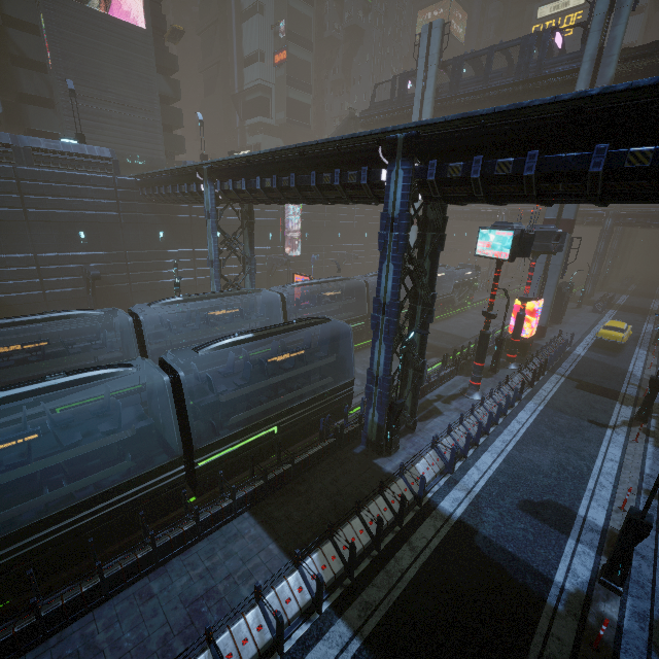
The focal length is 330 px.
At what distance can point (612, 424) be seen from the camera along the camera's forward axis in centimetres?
1695

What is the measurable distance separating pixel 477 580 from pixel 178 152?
5096cm

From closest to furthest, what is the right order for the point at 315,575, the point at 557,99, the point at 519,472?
the point at 557,99
the point at 315,575
the point at 519,472

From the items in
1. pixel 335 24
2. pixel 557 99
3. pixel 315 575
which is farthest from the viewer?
pixel 335 24

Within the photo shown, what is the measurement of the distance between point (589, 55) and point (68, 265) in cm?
4232

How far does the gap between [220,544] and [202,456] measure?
267 cm

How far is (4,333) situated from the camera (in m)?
13.6

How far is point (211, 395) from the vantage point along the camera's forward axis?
12.1 m

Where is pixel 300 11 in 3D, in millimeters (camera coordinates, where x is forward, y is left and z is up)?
(51812, 4615, 49950)

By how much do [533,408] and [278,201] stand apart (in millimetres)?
17773

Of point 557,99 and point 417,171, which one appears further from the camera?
point 417,171

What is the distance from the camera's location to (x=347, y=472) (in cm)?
1298

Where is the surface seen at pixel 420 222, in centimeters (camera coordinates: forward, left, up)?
(1302, -360, 421)

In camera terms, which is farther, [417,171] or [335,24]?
[335,24]

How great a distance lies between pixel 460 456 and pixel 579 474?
15.4ft

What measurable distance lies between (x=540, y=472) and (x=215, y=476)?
12.8 meters

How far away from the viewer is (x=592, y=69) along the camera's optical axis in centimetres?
2375

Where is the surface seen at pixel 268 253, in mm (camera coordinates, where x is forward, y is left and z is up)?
(39156, 7281, 8994)

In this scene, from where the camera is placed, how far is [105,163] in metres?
26.8

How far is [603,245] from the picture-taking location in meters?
45.4

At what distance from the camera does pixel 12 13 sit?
98.5ft

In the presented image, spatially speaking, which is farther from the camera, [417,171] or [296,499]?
[296,499]

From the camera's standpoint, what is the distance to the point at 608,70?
914 inches
